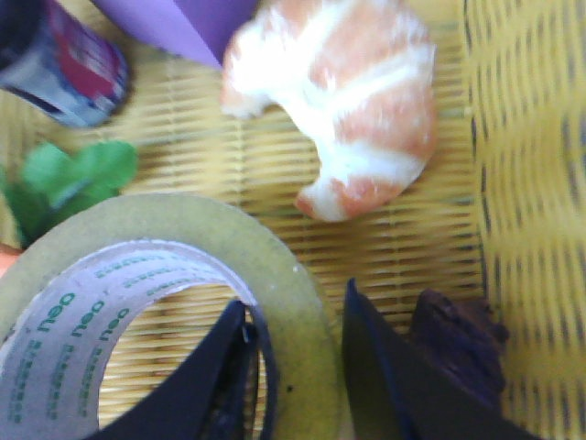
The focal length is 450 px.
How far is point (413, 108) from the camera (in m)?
0.175
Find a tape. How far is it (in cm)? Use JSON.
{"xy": [302, 292], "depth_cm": 10.8}
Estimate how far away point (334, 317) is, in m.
0.108
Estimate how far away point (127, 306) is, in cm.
15.3
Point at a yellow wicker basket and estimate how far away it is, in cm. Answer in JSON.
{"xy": [532, 183], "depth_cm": 17.5}
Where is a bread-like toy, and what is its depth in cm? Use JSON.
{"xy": [347, 102], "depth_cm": 17.7}
